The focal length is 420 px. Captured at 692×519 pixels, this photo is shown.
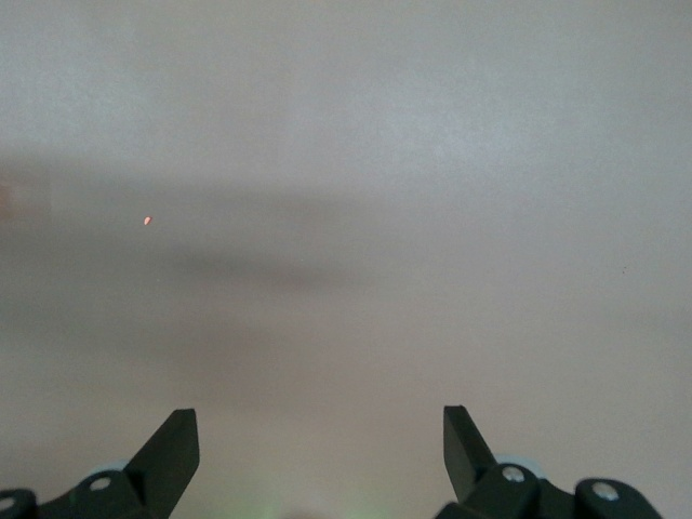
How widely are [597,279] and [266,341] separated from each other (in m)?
0.464

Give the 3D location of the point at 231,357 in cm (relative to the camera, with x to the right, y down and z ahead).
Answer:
(-17.2, 14.2, 61.7)

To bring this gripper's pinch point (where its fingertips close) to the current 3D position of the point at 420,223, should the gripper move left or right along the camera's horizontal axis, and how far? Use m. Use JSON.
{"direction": "right", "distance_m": 0.105}

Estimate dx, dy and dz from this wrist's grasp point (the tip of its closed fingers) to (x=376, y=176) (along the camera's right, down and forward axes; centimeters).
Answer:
(4.7, -16.9, 37.9)

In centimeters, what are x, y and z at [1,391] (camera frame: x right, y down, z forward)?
(-54.9, 20.7, 65.6)

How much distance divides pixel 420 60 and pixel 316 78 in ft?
0.423

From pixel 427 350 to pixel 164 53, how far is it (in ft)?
1.723

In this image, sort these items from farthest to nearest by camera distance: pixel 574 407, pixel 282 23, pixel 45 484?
1. pixel 45 484
2. pixel 574 407
3. pixel 282 23

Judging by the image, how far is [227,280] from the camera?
0.589 meters

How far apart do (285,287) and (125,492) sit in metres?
0.488

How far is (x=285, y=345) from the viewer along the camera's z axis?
1.991 feet

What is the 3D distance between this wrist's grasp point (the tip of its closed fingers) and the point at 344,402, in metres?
0.482

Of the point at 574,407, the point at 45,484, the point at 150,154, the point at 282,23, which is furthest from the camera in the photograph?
the point at 45,484

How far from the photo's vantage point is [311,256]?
57.4 cm

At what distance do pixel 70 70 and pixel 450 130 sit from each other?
494 millimetres

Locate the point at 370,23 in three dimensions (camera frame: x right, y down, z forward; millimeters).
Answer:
(26, -287, 501)

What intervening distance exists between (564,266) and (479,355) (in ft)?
0.547

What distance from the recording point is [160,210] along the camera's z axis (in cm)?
57.2

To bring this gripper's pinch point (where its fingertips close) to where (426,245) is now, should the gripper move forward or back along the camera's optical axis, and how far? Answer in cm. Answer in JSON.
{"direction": "forward", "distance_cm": 39.6}

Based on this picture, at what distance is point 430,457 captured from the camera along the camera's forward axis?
24.98 inches

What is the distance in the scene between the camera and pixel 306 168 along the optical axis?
0.546 meters

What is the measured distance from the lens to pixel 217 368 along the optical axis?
0.622 metres

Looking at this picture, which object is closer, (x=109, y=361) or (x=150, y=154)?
(x=150, y=154)

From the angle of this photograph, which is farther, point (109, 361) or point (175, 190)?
point (109, 361)

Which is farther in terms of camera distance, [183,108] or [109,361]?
[109,361]

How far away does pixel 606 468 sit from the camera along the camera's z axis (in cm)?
62.0

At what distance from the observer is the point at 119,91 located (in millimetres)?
538
